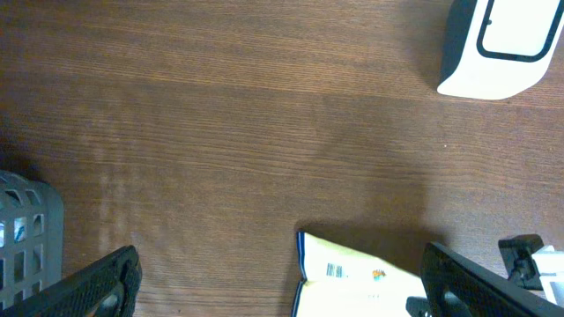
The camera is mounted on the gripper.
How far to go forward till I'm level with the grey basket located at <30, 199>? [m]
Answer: approximately 0.17 m
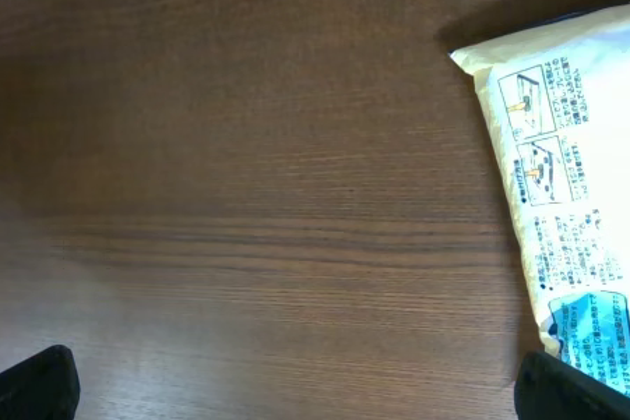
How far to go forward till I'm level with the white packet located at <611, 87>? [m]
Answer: approximately 0.13 m
